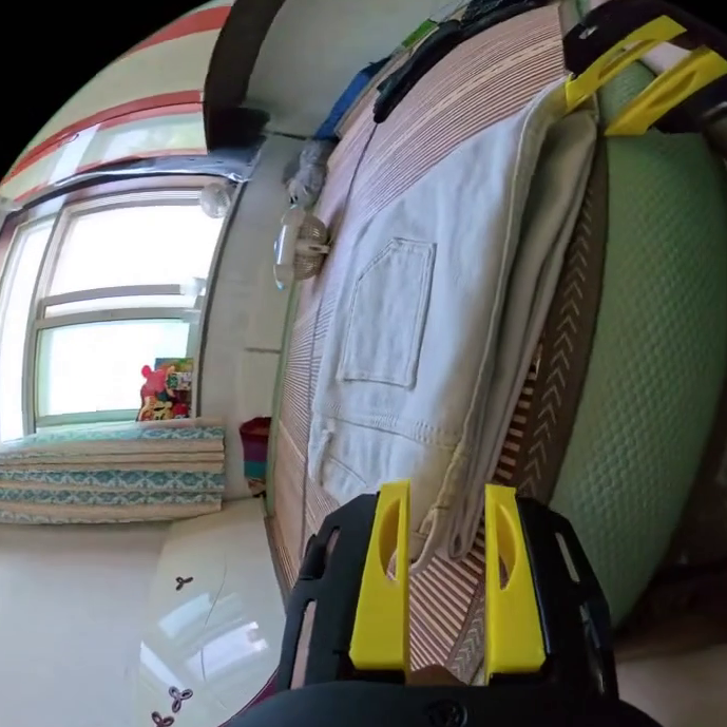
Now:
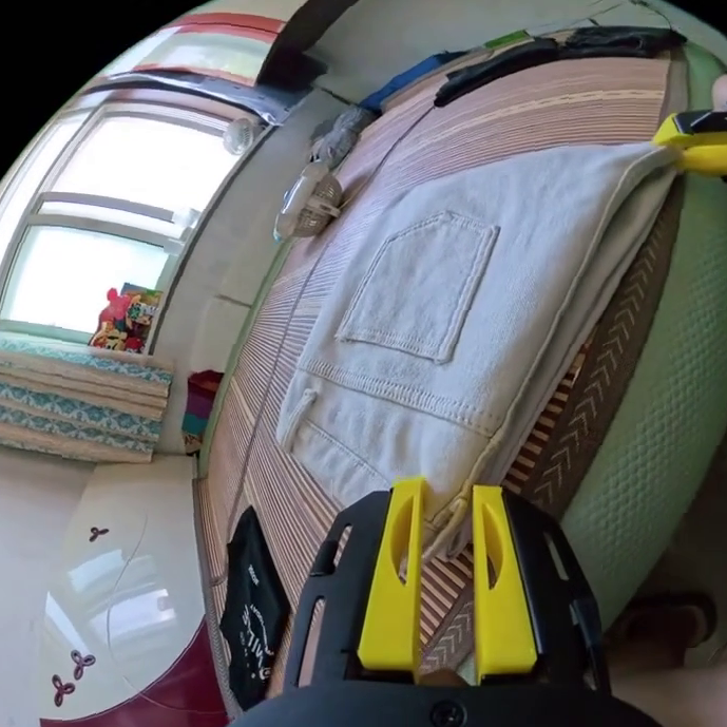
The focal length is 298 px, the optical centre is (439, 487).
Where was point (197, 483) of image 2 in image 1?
[269, 521]
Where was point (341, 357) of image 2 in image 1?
[343, 396]
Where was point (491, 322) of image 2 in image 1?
[438, 342]
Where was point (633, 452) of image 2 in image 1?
[607, 430]
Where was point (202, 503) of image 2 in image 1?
[275, 538]
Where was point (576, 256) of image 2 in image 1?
[495, 253]
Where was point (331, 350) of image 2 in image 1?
[335, 391]
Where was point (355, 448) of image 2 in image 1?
[362, 475]
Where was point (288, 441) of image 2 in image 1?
[317, 477]
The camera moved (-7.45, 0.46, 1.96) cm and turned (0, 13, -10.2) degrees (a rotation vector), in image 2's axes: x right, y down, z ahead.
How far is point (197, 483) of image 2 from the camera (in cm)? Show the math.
In image 1: (269, 521)
Lens distortion: too large to triangulate
Estimated depth: about 150.7 cm
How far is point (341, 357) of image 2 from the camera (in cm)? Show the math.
In image 1: (343, 396)
Lens distortion: too large to triangulate
Estimated depth: about 34.1 cm
